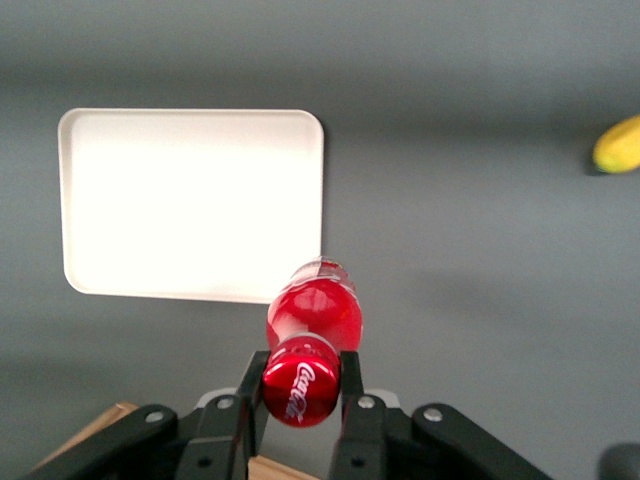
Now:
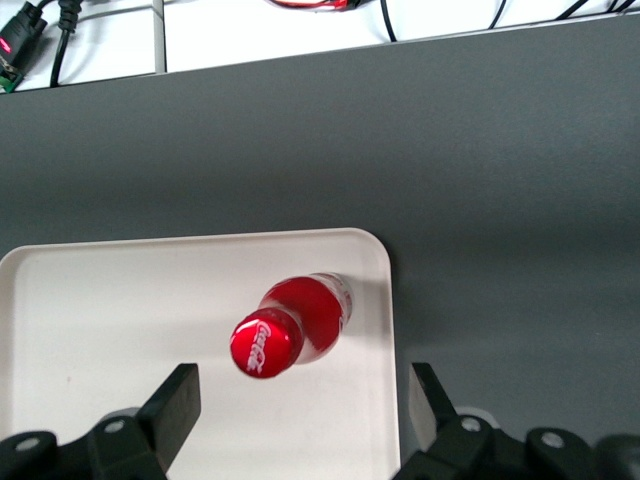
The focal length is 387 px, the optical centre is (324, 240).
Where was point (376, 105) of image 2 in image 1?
[324, 28]
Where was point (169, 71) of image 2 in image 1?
out of view
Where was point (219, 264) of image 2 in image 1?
[214, 130]
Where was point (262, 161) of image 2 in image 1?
[245, 61]
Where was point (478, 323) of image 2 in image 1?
[375, 177]
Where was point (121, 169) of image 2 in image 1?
[146, 59]
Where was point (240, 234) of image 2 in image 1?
[228, 111]
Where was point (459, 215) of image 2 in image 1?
[370, 108]
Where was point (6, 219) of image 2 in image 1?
[63, 89]
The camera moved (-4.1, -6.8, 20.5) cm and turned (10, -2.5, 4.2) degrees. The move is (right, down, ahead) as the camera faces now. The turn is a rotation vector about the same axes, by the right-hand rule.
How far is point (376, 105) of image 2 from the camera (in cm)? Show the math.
In image 1: (324, 28)
Lens distortion: small
Corrected for the turn = (324, 28) rotated by (-10, 2.5, -4.2) degrees = (328, 109)
Parallax in x = 328 − 376 = -48 px
Pixels from centre = 328 − 324 = 4 px
Depth = (focal length × move right − pixels from centre × move ahead) ÷ parallax = (387 × (-4.1) − 4 × 20.5) ÷ (-48) = (-1586.7 − 82) ÷ (-48) = -1668.7 ÷ (-48) = 34.8 cm
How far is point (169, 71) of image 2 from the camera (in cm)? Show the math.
In image 1: out of view, so can't triangulate
Estimated depth ≈ 38.3 cm
